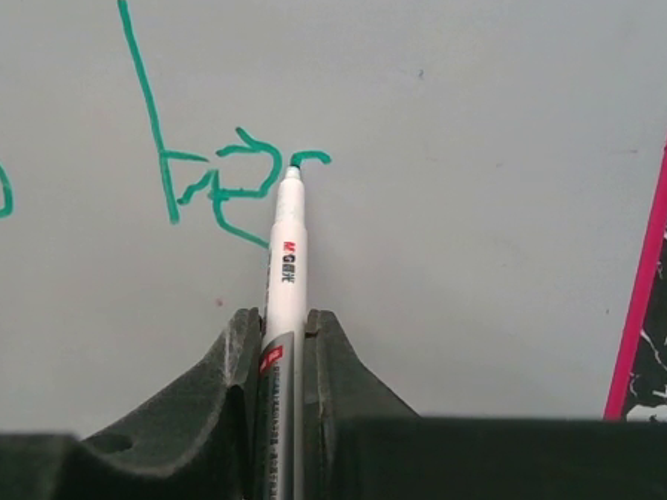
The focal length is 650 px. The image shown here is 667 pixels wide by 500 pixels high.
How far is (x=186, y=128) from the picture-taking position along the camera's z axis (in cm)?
19.2

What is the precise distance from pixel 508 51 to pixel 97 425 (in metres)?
0.20

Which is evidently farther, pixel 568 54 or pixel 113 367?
pixel 113 367

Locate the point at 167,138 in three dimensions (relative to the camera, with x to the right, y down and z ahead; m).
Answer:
(-0.050, -0.034, 0.193)

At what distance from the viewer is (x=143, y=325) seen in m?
0.22

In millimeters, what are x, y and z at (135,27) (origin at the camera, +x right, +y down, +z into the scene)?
(-56, -63, 180)

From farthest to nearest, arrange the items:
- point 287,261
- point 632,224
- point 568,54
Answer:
point 632,224
point 568,54
point 287,261

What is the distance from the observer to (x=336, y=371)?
100mm

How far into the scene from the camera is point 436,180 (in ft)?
0.64

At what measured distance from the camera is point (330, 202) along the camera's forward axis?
0.657 ft

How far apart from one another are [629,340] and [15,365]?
8.52 inches

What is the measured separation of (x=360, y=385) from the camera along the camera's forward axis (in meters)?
0.10

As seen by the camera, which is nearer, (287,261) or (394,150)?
(287,261)

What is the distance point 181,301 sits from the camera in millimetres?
218

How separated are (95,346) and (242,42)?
0.393 feet

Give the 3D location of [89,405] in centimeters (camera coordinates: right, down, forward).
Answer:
(-9.2, 5.9, 23.9)

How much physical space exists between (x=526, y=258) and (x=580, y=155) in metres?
0.04

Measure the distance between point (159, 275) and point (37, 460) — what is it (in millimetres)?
186

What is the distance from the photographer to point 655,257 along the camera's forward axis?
20.3 cm

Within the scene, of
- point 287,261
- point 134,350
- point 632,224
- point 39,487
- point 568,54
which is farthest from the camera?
point 134,350

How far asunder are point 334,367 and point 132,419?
1.30 inches

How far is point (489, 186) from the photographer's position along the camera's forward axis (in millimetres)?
196

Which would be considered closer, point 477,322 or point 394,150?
point 394,150
